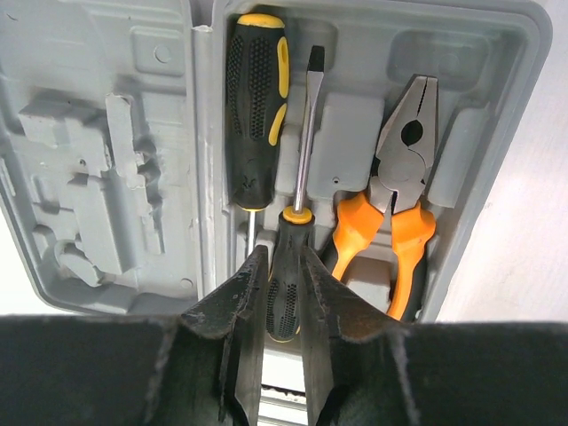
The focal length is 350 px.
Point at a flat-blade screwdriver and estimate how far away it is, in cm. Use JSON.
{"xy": [257, 86], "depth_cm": 13.6}
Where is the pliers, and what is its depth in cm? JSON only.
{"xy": [405, 154], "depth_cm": 14.5}
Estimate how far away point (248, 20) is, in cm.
12.8
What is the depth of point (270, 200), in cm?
16.9
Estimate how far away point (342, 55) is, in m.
0.14
